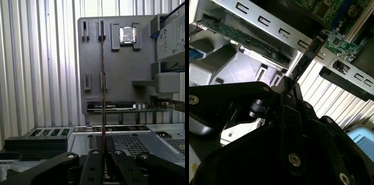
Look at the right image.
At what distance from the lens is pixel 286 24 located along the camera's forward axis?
0.479ft

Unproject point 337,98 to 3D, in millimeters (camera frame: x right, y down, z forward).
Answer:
(141, 14, 381)

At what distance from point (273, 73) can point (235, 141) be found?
0.28 meters

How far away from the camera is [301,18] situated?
15.8cm

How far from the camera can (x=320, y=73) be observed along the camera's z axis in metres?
0.22

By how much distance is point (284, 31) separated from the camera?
5.87 inches

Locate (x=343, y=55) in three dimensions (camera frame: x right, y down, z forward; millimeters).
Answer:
(132, -78, 320)

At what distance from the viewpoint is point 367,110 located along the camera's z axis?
0.40 metres

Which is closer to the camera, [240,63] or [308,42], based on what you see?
[308,42]

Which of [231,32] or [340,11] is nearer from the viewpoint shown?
[231,32]

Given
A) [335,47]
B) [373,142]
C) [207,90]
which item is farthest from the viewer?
[373,142]

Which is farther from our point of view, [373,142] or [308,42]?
[373,142]

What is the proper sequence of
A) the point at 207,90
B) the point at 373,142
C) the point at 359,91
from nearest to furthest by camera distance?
the point at 207,90 → the point at 359,91 → the point at 373,142

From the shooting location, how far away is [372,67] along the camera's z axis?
265 millimetres

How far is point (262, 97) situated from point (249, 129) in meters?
0.35

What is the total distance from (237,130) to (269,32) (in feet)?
1.15

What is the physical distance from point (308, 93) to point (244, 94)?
295 mm

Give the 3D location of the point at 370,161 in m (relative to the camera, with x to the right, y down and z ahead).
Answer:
(0.053, 0.041, 0.089)

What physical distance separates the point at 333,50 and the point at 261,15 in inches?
8.48

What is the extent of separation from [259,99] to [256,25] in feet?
0.27

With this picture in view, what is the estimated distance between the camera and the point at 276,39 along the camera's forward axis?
31.0 cm

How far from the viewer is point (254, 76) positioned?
347 millimetres

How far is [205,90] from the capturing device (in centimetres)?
8.2
